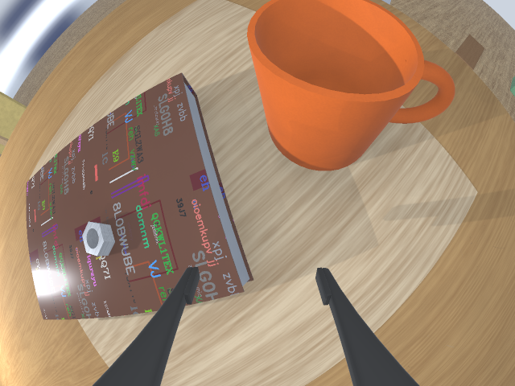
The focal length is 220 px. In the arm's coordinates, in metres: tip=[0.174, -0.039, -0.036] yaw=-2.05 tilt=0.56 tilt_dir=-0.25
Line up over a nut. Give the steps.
Nut: pixel (92, 239)
Where the gripper would land: (266, 263)
Gap right in the picture ≈ -0.105 m
Gap up in the picture ≈ 0.010 m
Picture right, in the arm's axes = (cos(yaw), sin(yaw)) = (cos(-2.05), sin(-2.05)) = (-0.461, -0.887)
Picture up, in the arm's axes = (-sin(yaw), cos(yaw)) = (0.887, -0.461)
Move = gap right × picture right + gap up × picture up = -0.105 × (-0.461, -0.887) + 0.010 × (0.887, -0.461) = (0.057, 0.089) m
Goal = tip + move = (0.174, -0.039) + (0.057, 0.089) = (0.231, 0.050) m
Length of the move = √(0.057² + 0.089²) = 0.106 m
Lined up to begin with (within 0.02 m)? 0.106 ≥ 0.02, so no
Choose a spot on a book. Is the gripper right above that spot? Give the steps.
Book: pixel (142, 208)
Where the gripper would land: (266, 263)
Gap right in the picture ≈ -0.067 m
Gap up in the picture ≈ 0.029 m
Picture right, in the arm's axes = (cos(yaw), sin(yaw)) = (cos(-2.05), sin(-2.05)) = (-0.461, -0.887)
Picture up, in the arm's axes = (-sin(yaw), cos(yaw)) = (0.887, -0.461)
Move = gap right × picture right + gap up × picture up = -0.067 × (-0.461, -0.887) + 0.029 × (0.887, -0.461) = (0.057, 0.046) m
Goal = tip + move = (0.174, -0.039) + (0.057, 0.046) = (0.231, 0.007) m
Length of the move = √(0.057² + 0.046²) = 0.073 m
Lined up (within 0.02 m)? 0.073 ≥ 0.02, so no
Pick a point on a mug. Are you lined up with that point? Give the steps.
Mug: pixel (339, 63)
Where the gripper would land: (266, 263)
Gap right in the picture ≈ 0.051 m
Gap up in the picture ≈ 0.122 m
Picture right, in the arm's axes = (cos(yaw), sin(yaw)) = (cos(-2.05), sin(-2.05)) = (-0.461, -0.887)
Picture up, in the arm's axes = (-sin(yaw), cos(yaw)) = (0.887, -0.461)
Move = gap right × picture right + gap up × picture up = 0.051 × (-0.461, -0.887) + 0.122 × (0.887, -0.461) = (0.085, -0.101) m
Goal = tip + move = (0.174, -0.039) + (0.085, -0.101) = (0.259, -0.140) m
Length of the move = √(0.085² + (-0.101)²) = 0.132 m
Lined up (within 0.02 m)? 0.132 ≥ 0.02, so no
